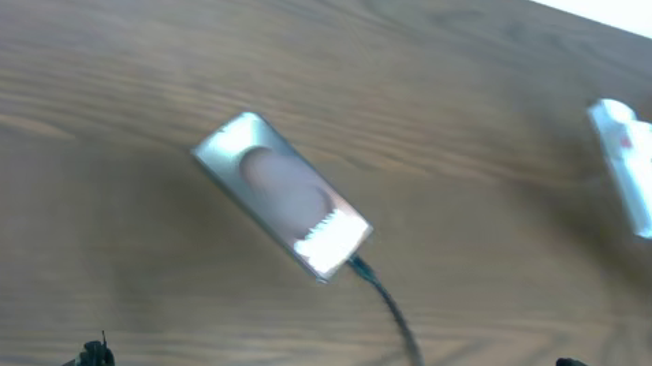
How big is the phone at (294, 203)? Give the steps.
Physical span ≈ 16.2 cm
Opposite edges: (219, 129), (348, 257)
Span in pixels = √((348 − 219)² + (257 − 129)²) = 182 px
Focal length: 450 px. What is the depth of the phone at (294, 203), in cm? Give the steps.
Depth = focal length × physical span / span in pixels = 450 × 16.2 / 182 = 40.1 cm
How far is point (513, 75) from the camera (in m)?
0.61
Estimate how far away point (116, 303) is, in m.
0.32
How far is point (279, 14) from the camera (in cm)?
49.2
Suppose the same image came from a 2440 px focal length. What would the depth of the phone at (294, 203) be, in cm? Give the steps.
Depth = focal length × physical span / span in pixels = 2440 × 16.2 / 182 = 217.2 cm
